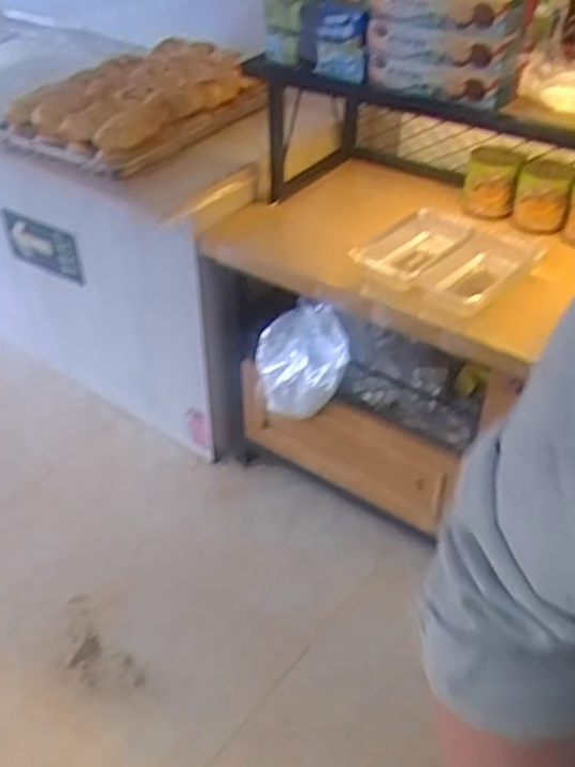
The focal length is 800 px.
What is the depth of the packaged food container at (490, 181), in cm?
154.6
